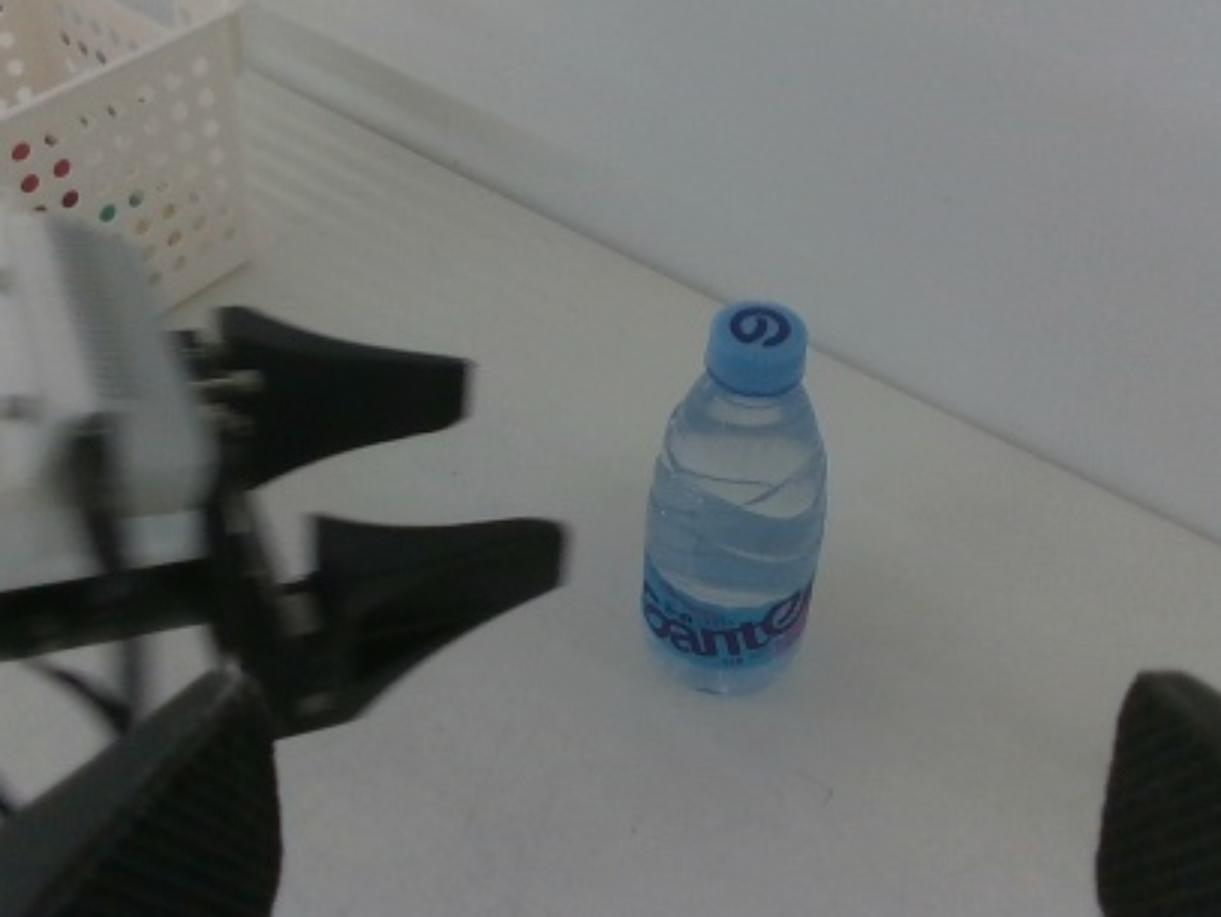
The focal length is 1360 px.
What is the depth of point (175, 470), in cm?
28.7
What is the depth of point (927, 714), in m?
0.534
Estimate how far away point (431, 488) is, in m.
0.596
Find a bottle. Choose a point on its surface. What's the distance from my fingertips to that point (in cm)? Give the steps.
Where the fingertips would meet: at (696, 772), depth ≈ 11.9 cm
Bottle: at (738, 515), depth ≈ 45.0 cm
Ahead = object depth − fingertip depth = 45.0 − 11.9 = 33.1 cm
Right of the fingertips ≈ 3.2 cm
Down from the fingertips ≈ 0.3 cm
Total distance = √(ahead² + right² + down²) = √(33.1² + 3.2² + 0.3²) = 33.3 cm
